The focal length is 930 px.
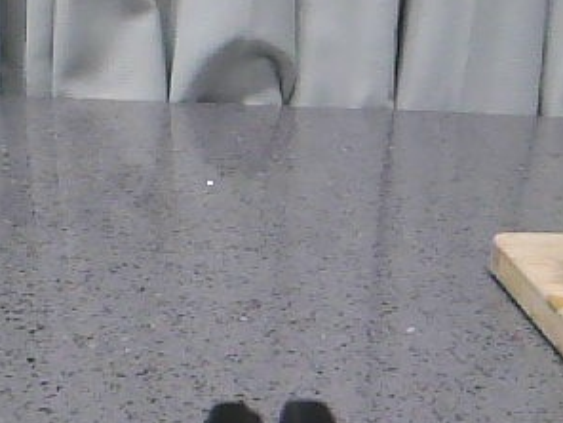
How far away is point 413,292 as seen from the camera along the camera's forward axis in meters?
0.409

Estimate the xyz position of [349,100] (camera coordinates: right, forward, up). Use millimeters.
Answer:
(54, 746, 89)

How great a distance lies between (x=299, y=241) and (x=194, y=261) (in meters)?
0.059

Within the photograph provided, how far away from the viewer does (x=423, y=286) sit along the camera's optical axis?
41.6 cm

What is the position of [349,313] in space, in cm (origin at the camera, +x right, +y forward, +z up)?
(2.8, 38.6, -4.2)

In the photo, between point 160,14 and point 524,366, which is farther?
point 160,14

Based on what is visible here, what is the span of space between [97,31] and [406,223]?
331 millimetres

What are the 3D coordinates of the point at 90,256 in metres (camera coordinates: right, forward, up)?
(-0.087, 0.425, -0.020)

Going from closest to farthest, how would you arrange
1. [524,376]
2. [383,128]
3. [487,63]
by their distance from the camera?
[524,376]
[383,128]
[487,63]

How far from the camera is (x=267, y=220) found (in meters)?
0.487

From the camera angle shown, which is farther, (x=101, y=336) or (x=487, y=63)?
(x=487, y=63)

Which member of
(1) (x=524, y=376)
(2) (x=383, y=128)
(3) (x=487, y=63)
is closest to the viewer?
(1) (x=524, y=376)

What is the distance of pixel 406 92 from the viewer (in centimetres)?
75.4

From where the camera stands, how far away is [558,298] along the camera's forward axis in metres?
0.368

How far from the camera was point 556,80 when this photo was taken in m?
0.767

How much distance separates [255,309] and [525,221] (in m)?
0.195

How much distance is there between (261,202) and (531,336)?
0.185 meters

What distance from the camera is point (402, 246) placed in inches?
18.26

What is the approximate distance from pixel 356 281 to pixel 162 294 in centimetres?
8.8

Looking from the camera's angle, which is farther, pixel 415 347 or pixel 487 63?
pixel 487 63

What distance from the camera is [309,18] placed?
0.732m

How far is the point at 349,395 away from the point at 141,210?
0.203m

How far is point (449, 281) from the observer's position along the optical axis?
425 millimetres
